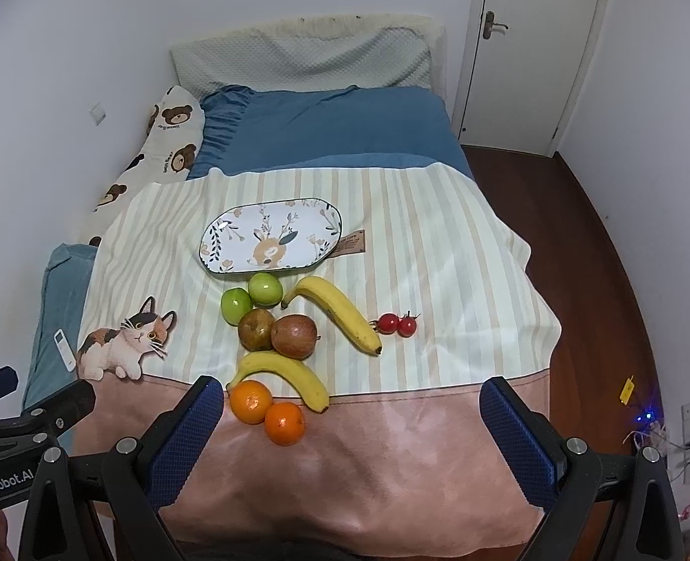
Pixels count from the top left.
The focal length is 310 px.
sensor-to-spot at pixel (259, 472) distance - 345 millimeters
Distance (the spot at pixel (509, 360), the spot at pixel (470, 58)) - 1763 millimeters
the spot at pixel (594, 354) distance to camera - 1091 millimeters
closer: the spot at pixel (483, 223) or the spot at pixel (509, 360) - the spot at pixel (509, 360)
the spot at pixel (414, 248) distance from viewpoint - 469 millimeters
